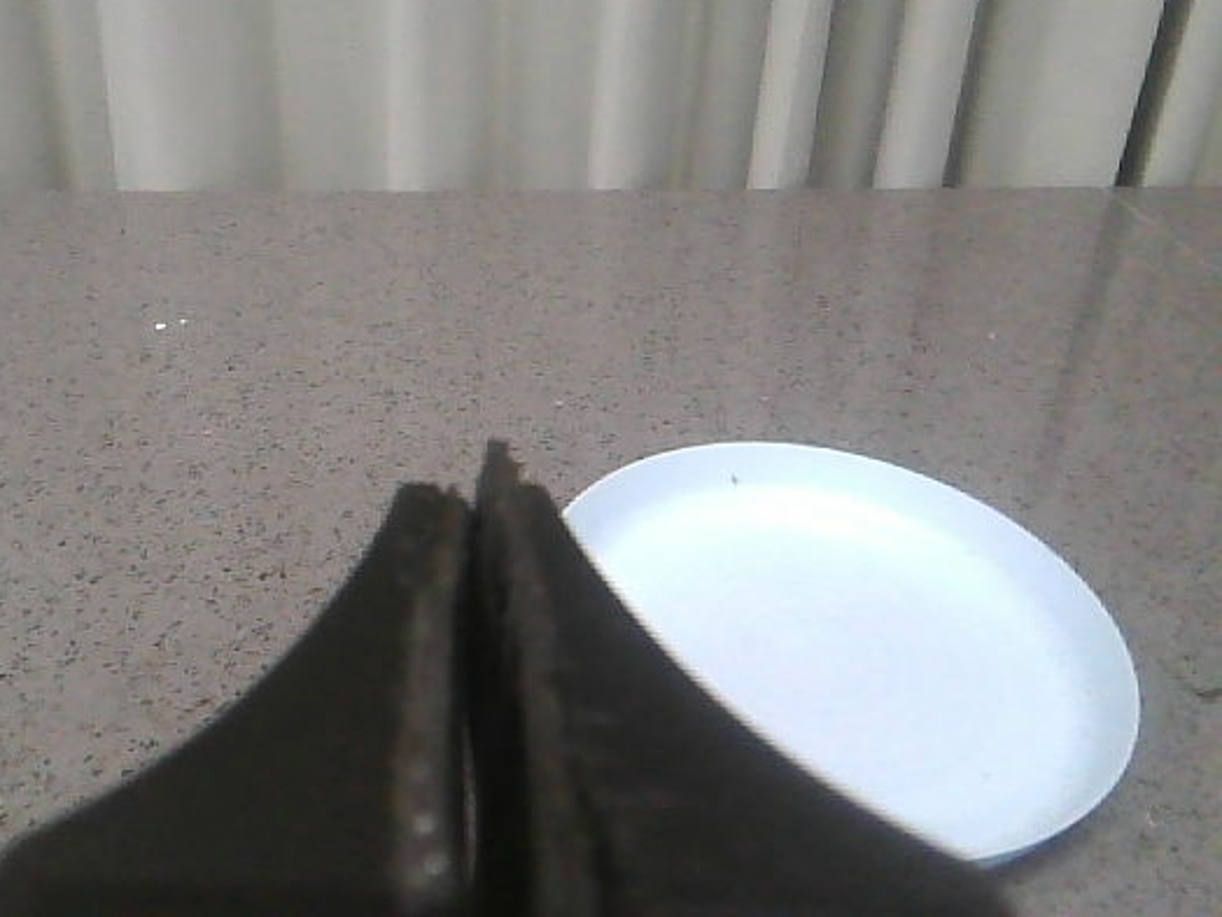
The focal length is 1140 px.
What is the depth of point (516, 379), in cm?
53.7
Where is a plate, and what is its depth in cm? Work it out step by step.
Location: (875, 647)
Endpoints: (638, 463), (1117, 782)
Apparent size = √((1117 - 638)² + (782 - 463)²) = 576 px
Actual size ≈ 18.4 cm
Distance = focal length × actual size / apparent size = 1140 × 18.4 / 576 = 36.4 cm
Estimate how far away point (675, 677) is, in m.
0.082
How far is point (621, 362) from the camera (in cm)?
55.0
